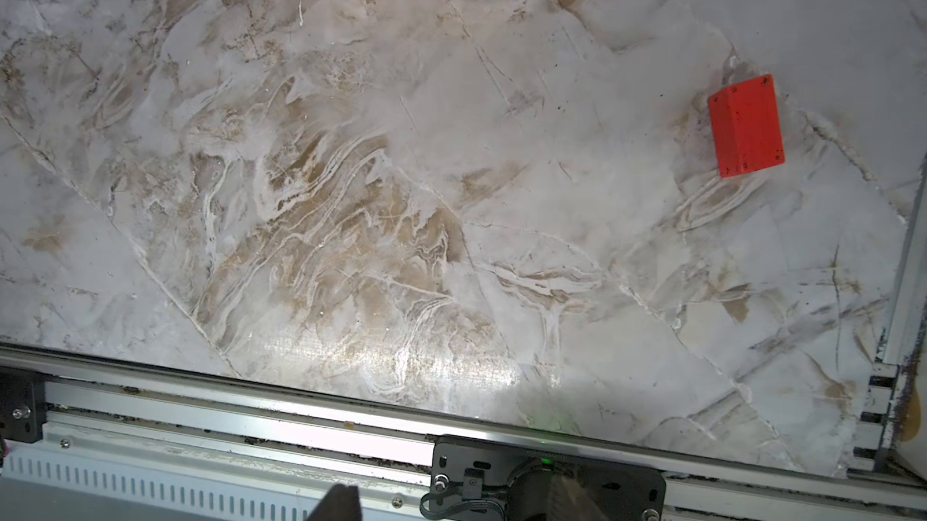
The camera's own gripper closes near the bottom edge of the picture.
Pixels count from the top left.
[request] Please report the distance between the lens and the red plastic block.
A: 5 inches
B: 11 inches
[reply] B
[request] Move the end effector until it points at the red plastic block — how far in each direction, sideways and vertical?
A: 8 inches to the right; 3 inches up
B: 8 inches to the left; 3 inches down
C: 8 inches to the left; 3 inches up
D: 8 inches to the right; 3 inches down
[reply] A
